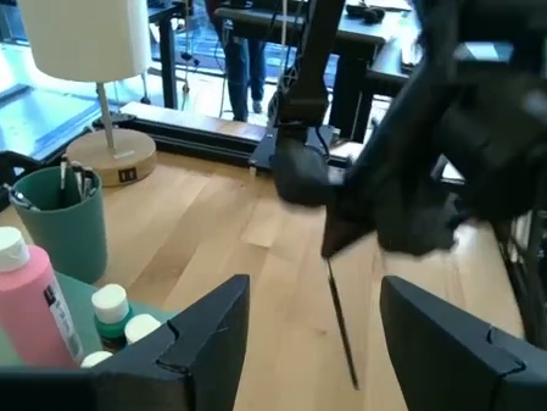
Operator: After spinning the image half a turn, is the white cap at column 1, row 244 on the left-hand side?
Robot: no
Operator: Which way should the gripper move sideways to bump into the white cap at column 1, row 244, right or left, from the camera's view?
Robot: left
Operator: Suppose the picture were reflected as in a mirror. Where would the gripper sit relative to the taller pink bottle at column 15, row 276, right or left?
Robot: left
